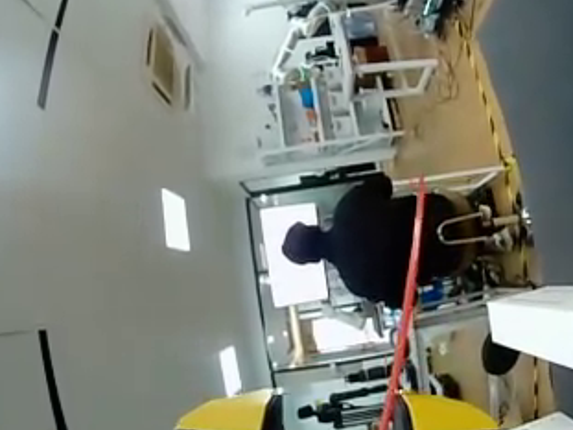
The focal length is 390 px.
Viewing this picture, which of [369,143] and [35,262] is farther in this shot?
[369,143]

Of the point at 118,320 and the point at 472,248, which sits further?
the point at 118,320

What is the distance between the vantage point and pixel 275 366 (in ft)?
19.631

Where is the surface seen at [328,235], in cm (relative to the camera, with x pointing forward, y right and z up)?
(176.8, 19.3, -9.2)

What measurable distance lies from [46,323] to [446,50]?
3.194 m

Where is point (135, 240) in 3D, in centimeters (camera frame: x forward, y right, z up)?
(303.1, -125.0, -20.2)

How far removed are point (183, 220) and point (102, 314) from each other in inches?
74.34

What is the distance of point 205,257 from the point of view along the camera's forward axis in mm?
4651

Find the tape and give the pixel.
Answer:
(411,275)

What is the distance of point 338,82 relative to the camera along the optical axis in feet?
15.596

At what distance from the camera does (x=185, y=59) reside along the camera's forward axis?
15.018 feet

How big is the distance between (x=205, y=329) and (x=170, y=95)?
2.628m

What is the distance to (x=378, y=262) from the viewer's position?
1.608m

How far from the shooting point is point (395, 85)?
14.564 feet

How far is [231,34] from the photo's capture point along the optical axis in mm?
5186

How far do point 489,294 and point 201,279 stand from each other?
3.152 m

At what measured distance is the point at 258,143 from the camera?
4.985 m

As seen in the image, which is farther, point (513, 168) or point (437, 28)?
point (437, 28)
